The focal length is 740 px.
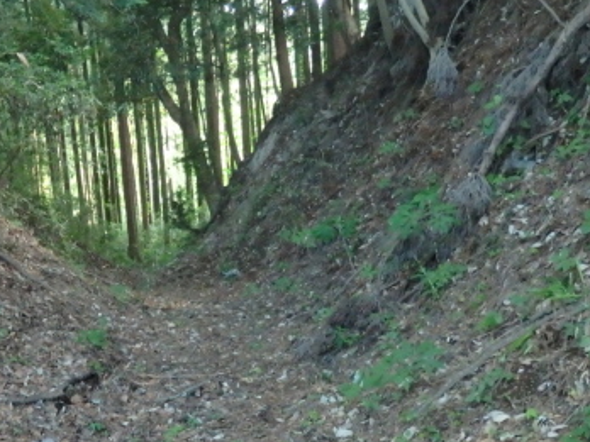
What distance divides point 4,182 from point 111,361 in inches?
262

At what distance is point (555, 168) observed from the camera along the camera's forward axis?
266 inches

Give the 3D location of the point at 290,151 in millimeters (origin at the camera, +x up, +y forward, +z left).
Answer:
(1444, 15888, 164)

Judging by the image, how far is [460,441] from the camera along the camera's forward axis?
4605 millimetres

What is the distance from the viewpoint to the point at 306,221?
12830 mm

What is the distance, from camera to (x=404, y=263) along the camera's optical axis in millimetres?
7487

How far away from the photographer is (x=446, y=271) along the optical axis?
6.83 m

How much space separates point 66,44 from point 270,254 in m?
5.67

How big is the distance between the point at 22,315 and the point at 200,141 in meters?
13.2

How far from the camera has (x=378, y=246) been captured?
8680 mm

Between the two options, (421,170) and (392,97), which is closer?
(421,170)

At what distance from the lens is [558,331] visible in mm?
4838

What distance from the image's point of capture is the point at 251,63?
22.4 m

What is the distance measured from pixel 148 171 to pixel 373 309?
868 inches

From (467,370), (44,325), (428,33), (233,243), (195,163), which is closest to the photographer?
(467,370)

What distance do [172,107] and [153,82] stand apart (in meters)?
1.13

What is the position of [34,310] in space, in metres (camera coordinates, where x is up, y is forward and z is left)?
(-1.10, 8.62, 3.20)

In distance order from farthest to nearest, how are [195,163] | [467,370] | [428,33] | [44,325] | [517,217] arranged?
[195,163]
[428,33]
[44,325]
[517,217]
[467,370]

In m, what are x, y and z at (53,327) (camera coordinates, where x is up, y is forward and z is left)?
(-1.26, 8.27, 2.84)

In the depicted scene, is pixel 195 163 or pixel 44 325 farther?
pixel 195 163

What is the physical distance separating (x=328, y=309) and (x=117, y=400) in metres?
2.92

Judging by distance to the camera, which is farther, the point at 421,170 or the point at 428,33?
the point at 428,33

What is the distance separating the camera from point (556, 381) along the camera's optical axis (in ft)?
14.8
